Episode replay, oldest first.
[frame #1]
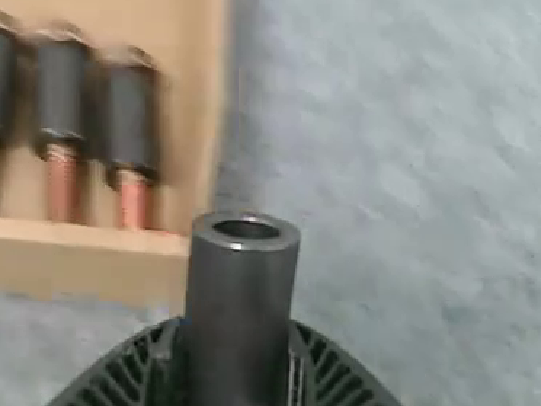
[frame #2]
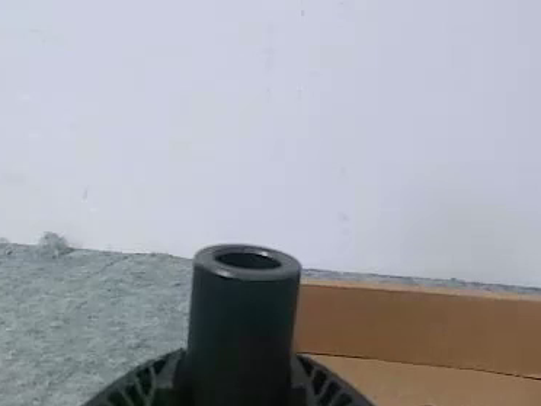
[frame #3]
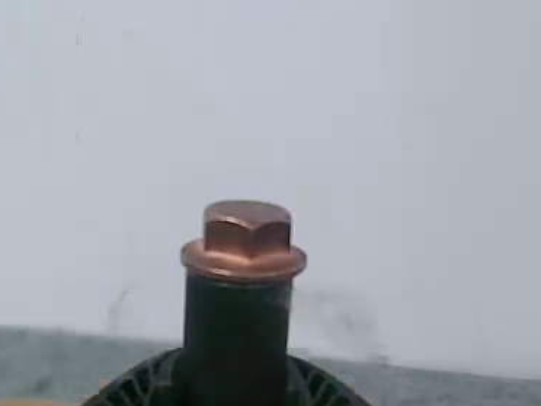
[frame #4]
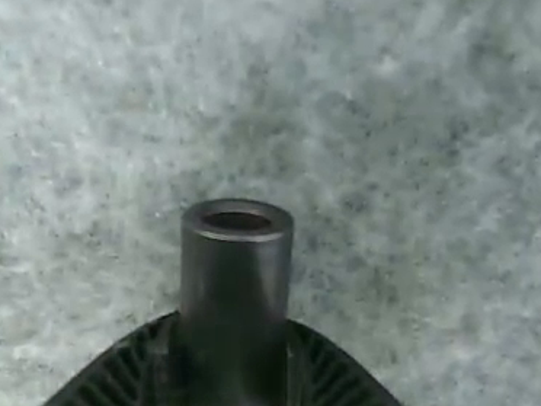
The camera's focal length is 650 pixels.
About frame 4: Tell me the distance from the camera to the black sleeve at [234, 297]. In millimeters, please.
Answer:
107 millimetres
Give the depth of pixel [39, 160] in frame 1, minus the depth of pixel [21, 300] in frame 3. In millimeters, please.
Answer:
-194 millimetres
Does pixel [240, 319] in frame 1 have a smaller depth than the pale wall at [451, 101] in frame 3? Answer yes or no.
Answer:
Yes
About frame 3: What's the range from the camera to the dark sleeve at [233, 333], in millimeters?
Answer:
108 millimetres
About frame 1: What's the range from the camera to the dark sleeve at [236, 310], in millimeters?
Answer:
111 millimetres
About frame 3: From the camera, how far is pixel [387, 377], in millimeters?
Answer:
380 millimetres
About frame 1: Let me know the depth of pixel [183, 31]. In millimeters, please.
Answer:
264 millimetres
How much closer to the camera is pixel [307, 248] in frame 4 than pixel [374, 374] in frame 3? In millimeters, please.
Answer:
255 millimetres
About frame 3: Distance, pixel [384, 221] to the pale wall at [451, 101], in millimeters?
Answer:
75 millimetres
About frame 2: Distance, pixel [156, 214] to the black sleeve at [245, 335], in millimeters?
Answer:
413 millimetres
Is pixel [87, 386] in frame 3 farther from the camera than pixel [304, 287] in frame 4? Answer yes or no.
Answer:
Yes
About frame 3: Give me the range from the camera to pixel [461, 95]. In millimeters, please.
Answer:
346 millimetres
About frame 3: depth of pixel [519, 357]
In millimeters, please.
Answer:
381 millimetres
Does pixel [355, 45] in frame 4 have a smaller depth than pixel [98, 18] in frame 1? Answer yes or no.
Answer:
Yes
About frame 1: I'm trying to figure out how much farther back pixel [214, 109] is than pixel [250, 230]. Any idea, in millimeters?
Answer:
62 millimetres
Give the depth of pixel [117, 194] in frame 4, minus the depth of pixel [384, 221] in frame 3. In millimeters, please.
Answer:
-243 millimetres
